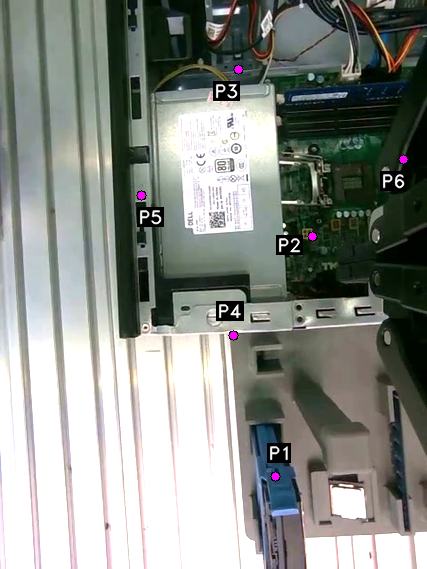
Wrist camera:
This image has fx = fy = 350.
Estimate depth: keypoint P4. 37.4 centimeters
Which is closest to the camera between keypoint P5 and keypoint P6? keypoint P6
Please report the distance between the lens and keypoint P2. 35.0 centimeters
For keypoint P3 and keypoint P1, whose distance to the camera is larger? keypoint P3
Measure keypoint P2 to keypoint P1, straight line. 21.9 centimeters
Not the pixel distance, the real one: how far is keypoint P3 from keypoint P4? 28.0 centimeters
